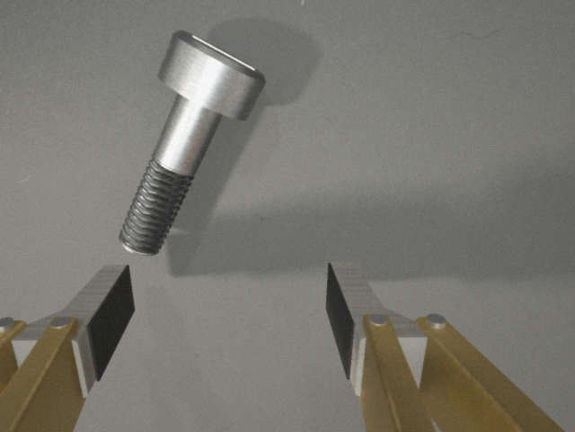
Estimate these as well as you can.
Measured from the camera, the bolt @ [187, 132] is 4.6 inches away.
Along the optical axis, pixel [273, 373] is offset behind pixel [123, 196] by 1.3 inches.
The distance between the lens and pixel [391, 169] is 5.8 inches.
Seen from the camera, pixel [163, 278] lies at a depth of 6.4 inches.
The distance from pixel [391, 169] to the bolt @ [187, 132] is 2.9 inches.
Relative to the camera, pixel [534, 185] sits at a depth of 5.9 inches.
The z-distance from the camera to pixel [148, 296] is 6.5 inches.
The camera sees pixel [131, 193] at a depth of 5.8 inches.
